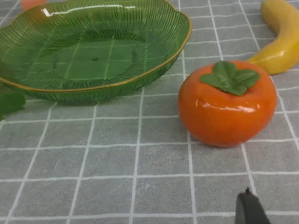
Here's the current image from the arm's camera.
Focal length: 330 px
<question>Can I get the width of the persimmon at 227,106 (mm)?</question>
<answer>78 mm</answer>
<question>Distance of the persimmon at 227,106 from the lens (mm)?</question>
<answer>252 mm</answer>
